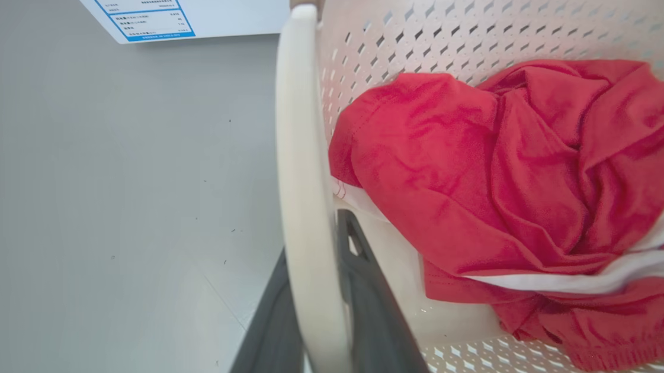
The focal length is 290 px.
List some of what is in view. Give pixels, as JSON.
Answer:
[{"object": "printed label", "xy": [143, 7]}]

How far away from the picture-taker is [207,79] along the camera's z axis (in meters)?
0.237

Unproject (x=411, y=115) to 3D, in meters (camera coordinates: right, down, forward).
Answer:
(0.055, -0.049, 0.204)

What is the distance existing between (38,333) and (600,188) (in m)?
0.370

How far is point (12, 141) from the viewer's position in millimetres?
211

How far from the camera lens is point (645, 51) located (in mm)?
193

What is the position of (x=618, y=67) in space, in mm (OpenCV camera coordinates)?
(190, -79, 187)

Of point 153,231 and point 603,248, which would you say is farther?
point 153,231

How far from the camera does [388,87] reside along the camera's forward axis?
0.205 metres

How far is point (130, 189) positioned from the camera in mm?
213

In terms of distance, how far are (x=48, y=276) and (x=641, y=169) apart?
37.6 cm

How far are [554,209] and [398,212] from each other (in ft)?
0.304

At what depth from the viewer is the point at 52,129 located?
216 millimetres

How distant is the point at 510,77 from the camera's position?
20.6cm

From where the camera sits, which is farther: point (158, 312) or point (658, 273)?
point (158, 312)

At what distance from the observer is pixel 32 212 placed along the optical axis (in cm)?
20.2

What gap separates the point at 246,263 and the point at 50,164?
16.4 centimetres
